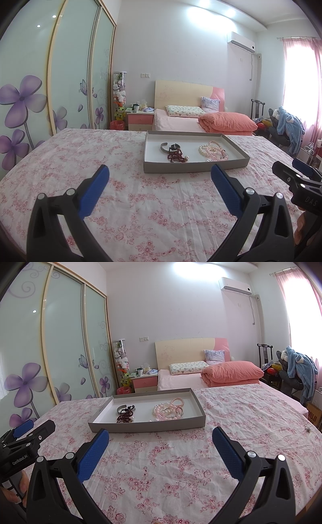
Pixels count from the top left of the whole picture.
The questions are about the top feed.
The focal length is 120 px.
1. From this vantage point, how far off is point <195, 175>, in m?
0.292 m
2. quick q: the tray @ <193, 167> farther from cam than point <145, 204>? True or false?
True
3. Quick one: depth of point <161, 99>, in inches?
89.1 in
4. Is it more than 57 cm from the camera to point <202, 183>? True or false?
False
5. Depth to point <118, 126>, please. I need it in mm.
1982 mm
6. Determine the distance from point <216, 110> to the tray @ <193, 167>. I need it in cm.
228.3 cm
